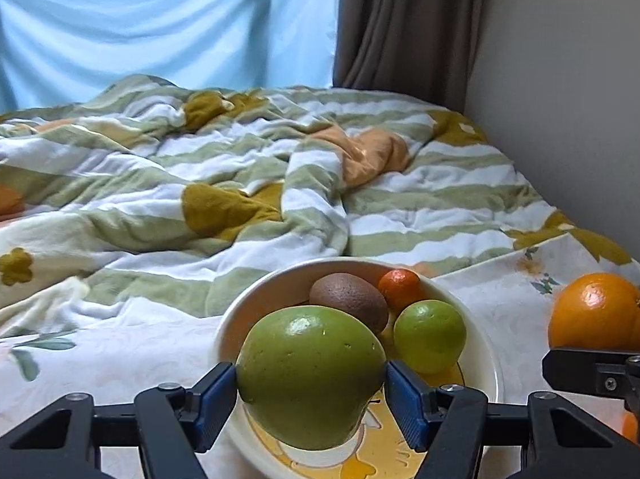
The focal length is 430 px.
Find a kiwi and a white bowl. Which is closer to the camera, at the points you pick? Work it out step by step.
Kiwi: pixel (341, 291), depth ≈ 29.6 cm
White bowl: pixel (375, 454), depth ≈ 24.8 cm
Compare the depths: 24.8 < 29.6
Closer to the camera: white bowl
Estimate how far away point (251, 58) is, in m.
1.28
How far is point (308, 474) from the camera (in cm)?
23.4
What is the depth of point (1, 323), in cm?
50.4
